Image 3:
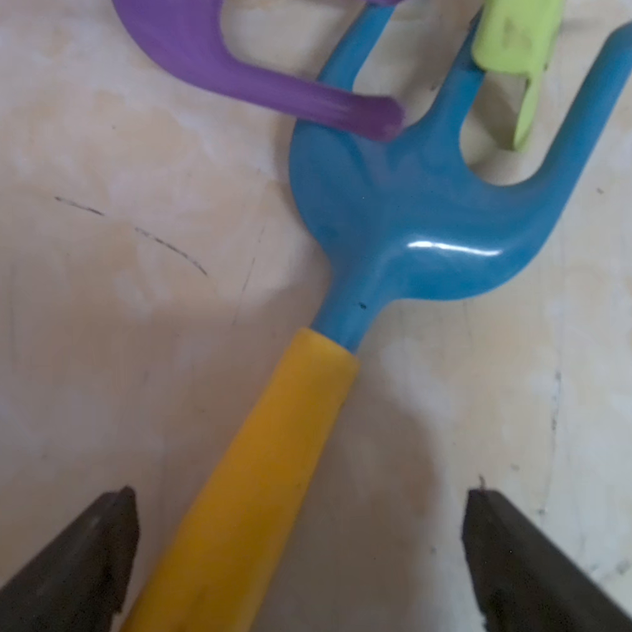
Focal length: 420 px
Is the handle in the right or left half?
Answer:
Left.
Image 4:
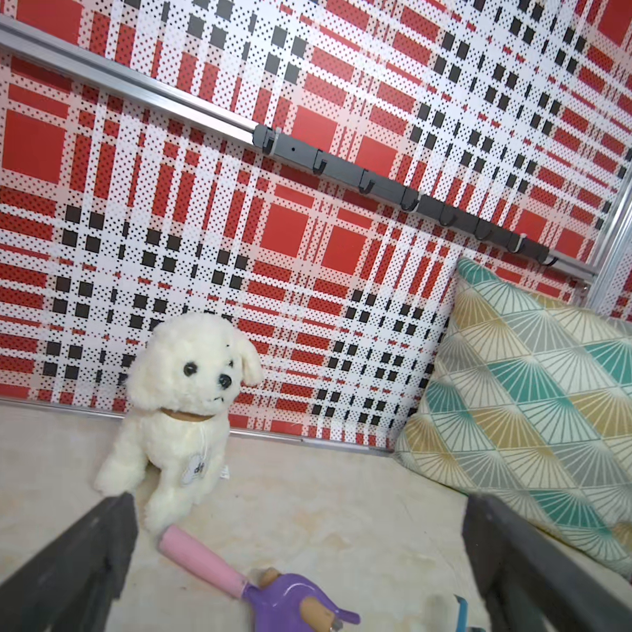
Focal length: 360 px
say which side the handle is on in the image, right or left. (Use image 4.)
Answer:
Left.
